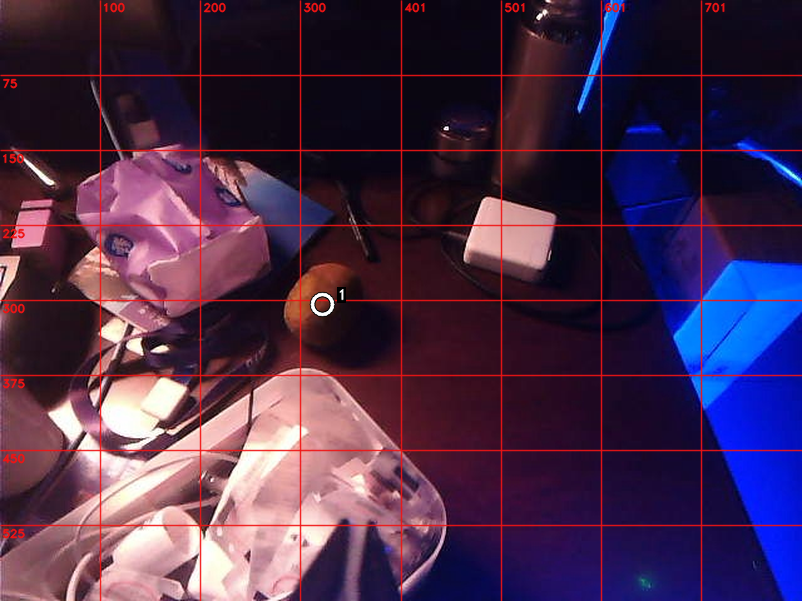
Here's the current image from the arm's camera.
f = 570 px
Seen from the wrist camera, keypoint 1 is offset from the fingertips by 6 cm to the left.
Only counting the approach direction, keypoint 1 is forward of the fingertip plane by 33 cm.
